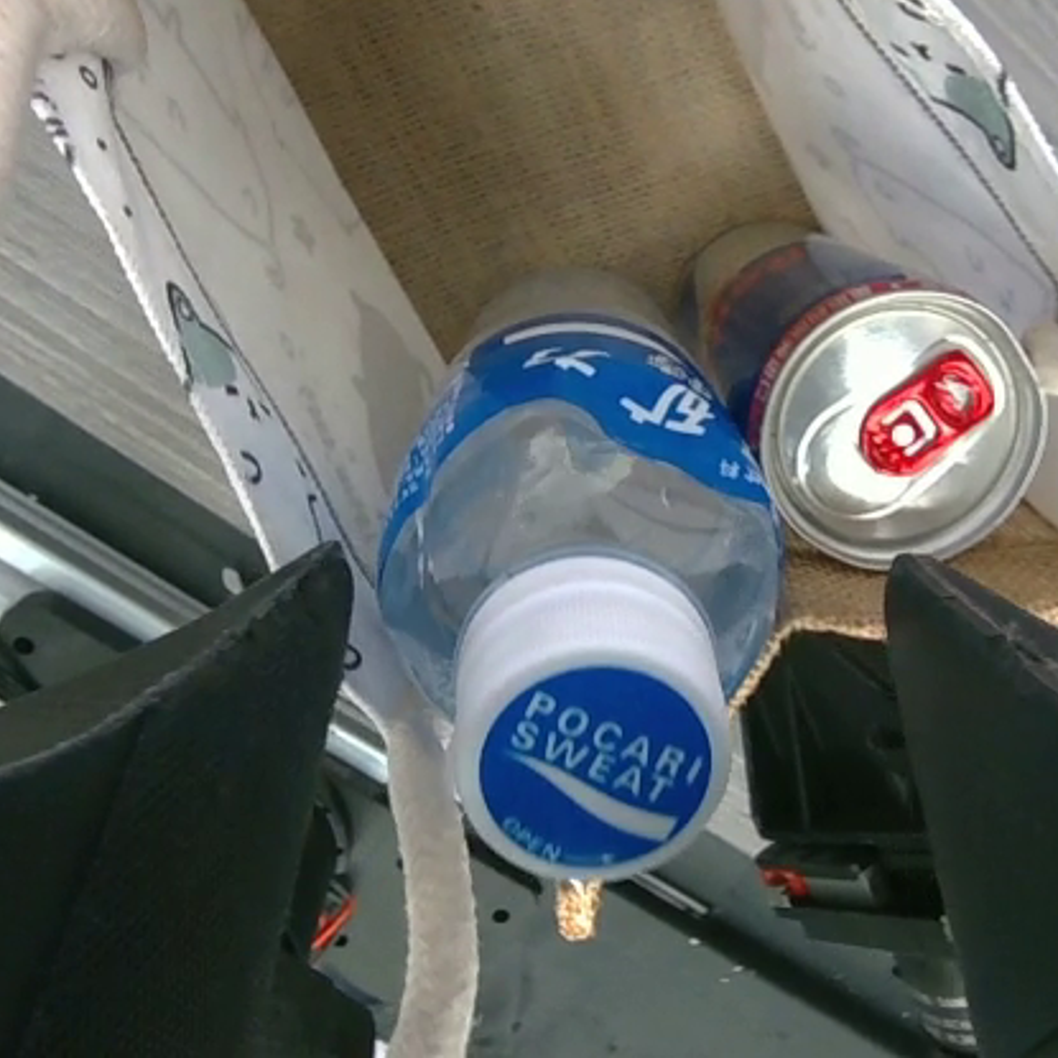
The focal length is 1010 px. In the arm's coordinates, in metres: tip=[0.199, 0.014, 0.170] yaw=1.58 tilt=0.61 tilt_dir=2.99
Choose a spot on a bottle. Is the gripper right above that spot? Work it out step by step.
Bottle: pixel (582, 567)
Spot straight below the gripper: (627, 574)
Gap right in the image ~ -0.008 m
Gap up in the image ~ 0.010 m
Image right, in the arm's axes = (cos(yaw), sin(yaw)) = (cos(1.58), sin(1.58)) = (-0.009, 1.000)
Image up, in the arm's axes = (-sin(yaw), cos(yaw)) = (-1.000, -0.009)
Move = gap right * image right + gap up * image up = -0.008 * (-0.009, 1.000) + 0.010 * (-1.000, -0.009) = (-0.010, -0.008) m
New position = tip + move = (0.199, 0.014) + (-0.010, -0.008) = (0.189, 0.006) m
Length of the move = sqrt((-0.010)**2 + (-0.008)**2) = 0.013 m
Lined up (within 0.02 m)? 0.013 < 0.02, so yes
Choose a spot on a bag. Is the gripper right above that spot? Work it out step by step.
Bag: pixel (521, 77)
Spot straight below the gripper: (627, 574)
Gap right in the image ~ -0.013 m
Gap up in the image ~ 0.082 m
Image right, in the arm's axes = (cos(yaw), sin(yaw)) = (cos(1.58), sin(1.58)) = (-0.009, 1.000)
Image up, in the arm's axes = (-sin(yaw), cos(yaw)) = (-1.000, -0.009)
Move = gap right * image right + gap up * image up = -0.013 * (-0.009, 1.000) + 0.082 * (-1.000, -0.009) = (-0.082, -0.014) m
New position = tip + move = (0.199, 0.014) + (-0.082, -0.014) = (0.117, 0.000) m
Length of the move = sqrt((-0.082)**2 + (-0.014)**2) = 0.083 m
Lined up (within 0.02 m)? 0.083 >= 0.02, so no
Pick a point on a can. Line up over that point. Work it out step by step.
Can: pixel (883, 393)
Spot straight below the gripper: (627, 574)
Gap right in the image ~ 0.046 m
Gap up in the image ~ 0.022 m
Image right, in the arm's axes = (cos(yaw), sin(yaw)) = (cos(1.58), sin(1.58)) = (-0.009, 1.000)
Image up, in the arm's axes = (-sin(yaw), cos(yaw)) = (-1.000, -0.009)
Move = gap right * image right + gap up * image up = 0.046 * (-0.009, 1.000) + 0.022 * (-1.000, -0.009) = (-0.022, 0.046) m
New position = tip + move = (0.199, 0.014) + (-0.022, 0.046) = (0.177, 0.060) m
Length of the move = sqrt((-0.022)**2 + 0.046**2) = 0.051 m
Lined up before moving (within 0.02 m)? 0.051 >= 0.02, so no
